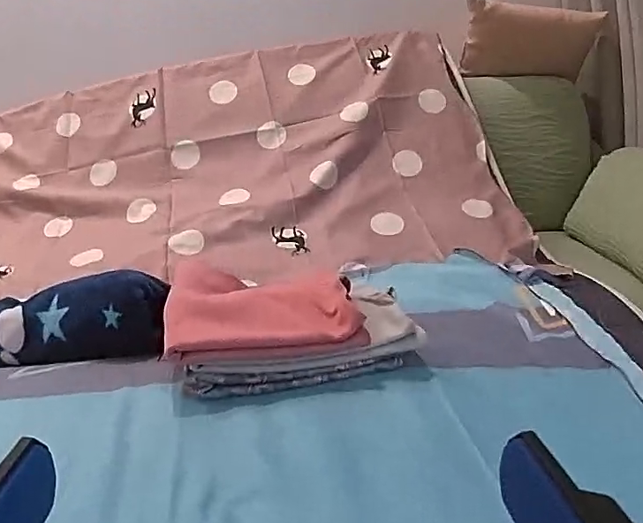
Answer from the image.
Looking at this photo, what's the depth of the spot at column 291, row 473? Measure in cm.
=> Looks like 38.1 cm.
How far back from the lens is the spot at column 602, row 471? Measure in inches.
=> I'd estimate 15.7 in.
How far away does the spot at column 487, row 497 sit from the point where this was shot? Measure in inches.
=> 13.9 in or so.
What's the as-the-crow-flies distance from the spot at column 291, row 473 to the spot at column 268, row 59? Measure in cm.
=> It's about 116.7 cm.
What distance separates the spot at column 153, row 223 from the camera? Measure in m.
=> 1.095 m.
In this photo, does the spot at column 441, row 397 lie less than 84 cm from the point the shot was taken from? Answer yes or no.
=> yes
